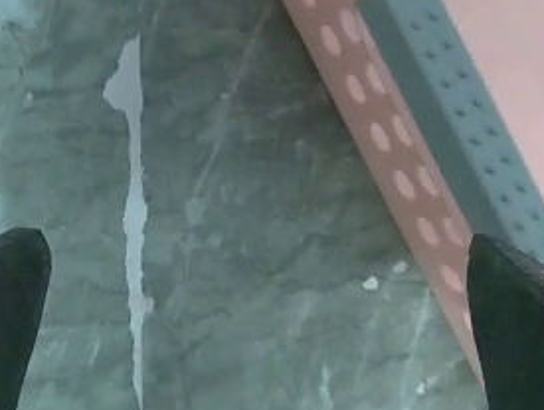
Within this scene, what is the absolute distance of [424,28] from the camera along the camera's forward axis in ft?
0.48

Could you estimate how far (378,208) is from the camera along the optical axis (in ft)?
0.77

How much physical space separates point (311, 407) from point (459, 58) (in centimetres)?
11.7

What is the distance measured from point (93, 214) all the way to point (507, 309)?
123 mm

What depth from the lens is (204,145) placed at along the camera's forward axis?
8.66 inches

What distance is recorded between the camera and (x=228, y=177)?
221 mm

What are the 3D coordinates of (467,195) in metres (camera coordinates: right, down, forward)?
(0.039, -0.002, 0.155)

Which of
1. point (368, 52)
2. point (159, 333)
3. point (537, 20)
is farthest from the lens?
point (537, 20)

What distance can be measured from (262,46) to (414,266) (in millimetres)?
81

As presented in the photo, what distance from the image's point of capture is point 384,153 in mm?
216

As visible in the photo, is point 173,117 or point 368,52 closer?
point 368,52

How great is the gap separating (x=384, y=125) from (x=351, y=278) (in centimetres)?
4.9

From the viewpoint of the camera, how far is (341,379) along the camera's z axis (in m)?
0.23

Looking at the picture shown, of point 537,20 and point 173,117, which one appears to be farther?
point 537,20

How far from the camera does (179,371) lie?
8.44 inches

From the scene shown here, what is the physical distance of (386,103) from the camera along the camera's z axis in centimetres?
19.8

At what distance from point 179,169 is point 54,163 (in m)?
0.03

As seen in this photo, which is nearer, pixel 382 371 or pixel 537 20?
pixel 382 371

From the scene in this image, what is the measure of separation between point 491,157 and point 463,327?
0.09 meters

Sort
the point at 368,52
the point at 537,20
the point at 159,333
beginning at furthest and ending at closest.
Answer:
the point at 537,20
the point at 159,333
the point at 368,52

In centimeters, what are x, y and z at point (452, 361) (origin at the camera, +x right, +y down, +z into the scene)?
(5.5, 4.8, 23.9)

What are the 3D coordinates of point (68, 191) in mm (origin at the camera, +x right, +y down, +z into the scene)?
(-54, -4, 208)

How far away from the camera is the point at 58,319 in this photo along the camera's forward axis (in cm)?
20.6
